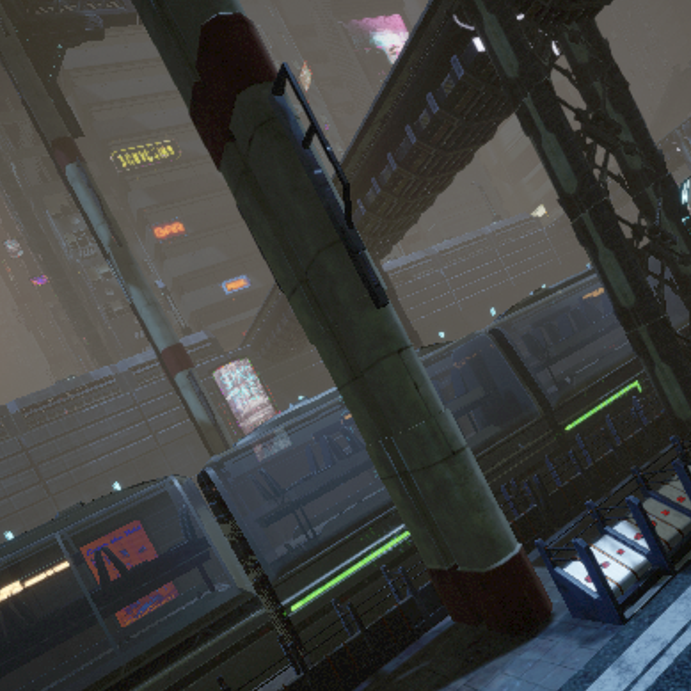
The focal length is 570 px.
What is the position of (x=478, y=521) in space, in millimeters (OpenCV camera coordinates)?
(2008, 2638, 8055)

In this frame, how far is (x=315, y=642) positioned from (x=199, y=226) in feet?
143

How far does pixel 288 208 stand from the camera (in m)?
9.09

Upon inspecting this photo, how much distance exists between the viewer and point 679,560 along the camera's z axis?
25.2 ft

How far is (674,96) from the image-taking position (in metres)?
62.9

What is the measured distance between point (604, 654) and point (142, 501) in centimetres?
3041

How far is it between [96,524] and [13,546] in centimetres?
2312

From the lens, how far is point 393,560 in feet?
38.2

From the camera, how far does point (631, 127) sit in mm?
14538

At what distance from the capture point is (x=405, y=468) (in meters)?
9.34

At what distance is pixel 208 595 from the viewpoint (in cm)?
1046

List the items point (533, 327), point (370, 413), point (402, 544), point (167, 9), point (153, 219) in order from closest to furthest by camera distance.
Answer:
point (370, 413) → point (167, 9) → point (402, 544) → point (533, 327) → point (153, 219)

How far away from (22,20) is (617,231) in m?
25.8

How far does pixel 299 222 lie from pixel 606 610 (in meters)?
7.10

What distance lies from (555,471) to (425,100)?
35.9ft

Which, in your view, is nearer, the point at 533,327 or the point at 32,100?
the point at 533,327

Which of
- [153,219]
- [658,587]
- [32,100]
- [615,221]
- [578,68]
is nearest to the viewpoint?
[658,587]

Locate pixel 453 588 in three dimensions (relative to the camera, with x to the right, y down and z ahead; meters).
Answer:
(1.85, 4.14, 9.02)

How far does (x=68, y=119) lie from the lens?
1029 inches

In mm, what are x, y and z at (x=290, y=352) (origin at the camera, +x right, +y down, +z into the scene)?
(-3245, 663, 36241)

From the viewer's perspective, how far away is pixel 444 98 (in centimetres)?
1617

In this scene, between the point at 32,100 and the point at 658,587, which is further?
the point at 32,100

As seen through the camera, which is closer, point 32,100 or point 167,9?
point 167,9
